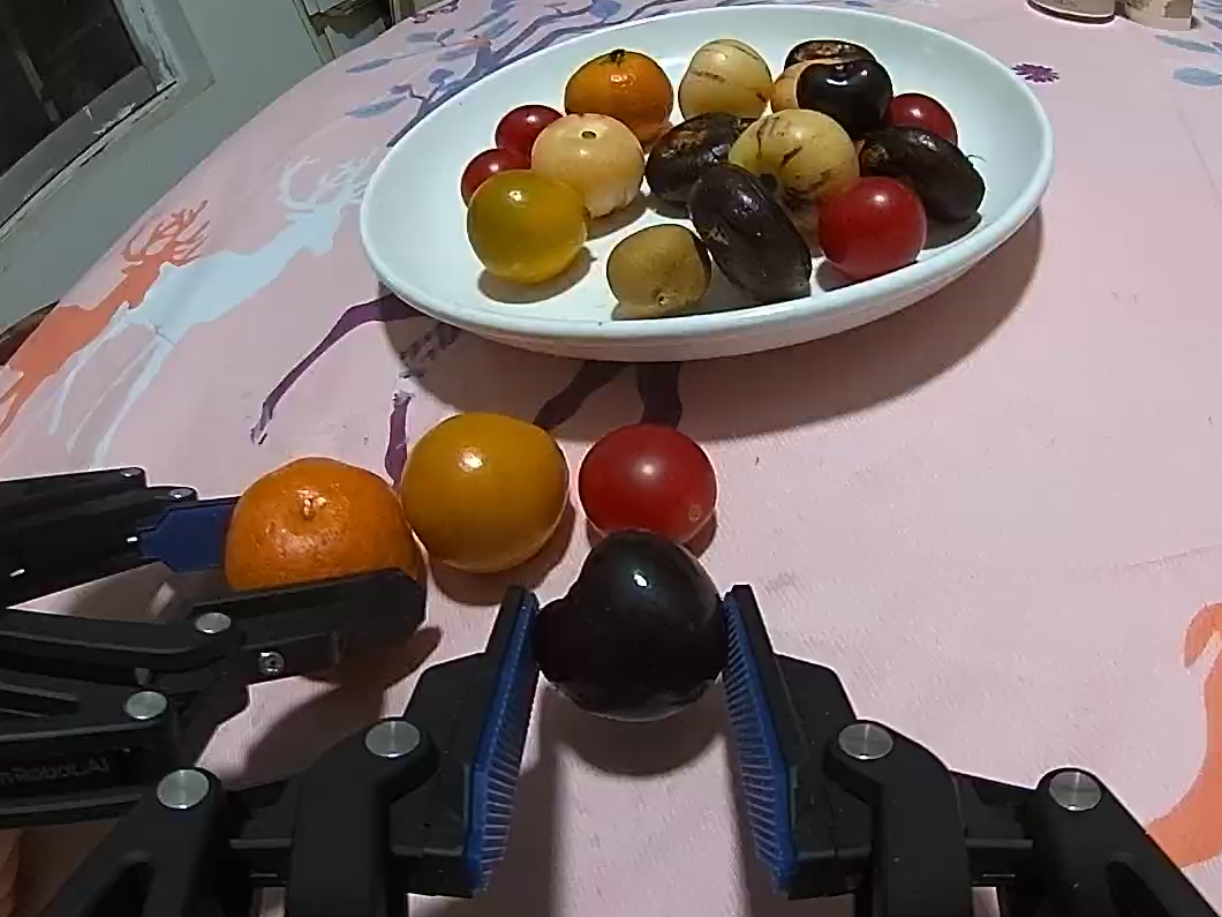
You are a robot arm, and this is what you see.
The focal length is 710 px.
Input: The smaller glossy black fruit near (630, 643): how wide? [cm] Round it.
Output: about 3 centimetres
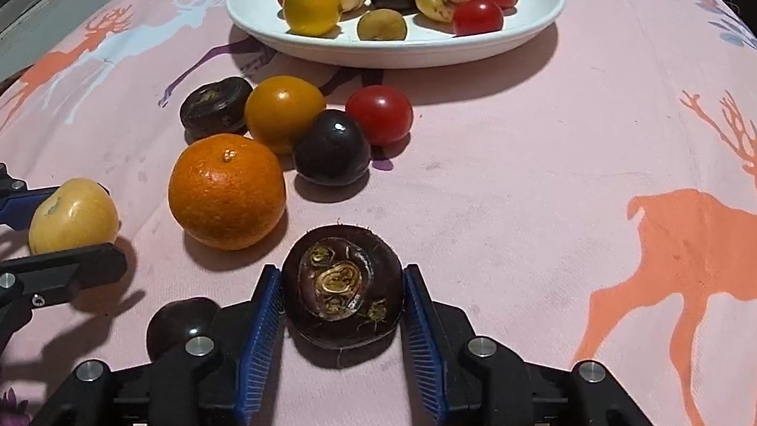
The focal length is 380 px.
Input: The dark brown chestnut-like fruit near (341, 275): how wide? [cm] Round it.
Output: about 4 centimetres
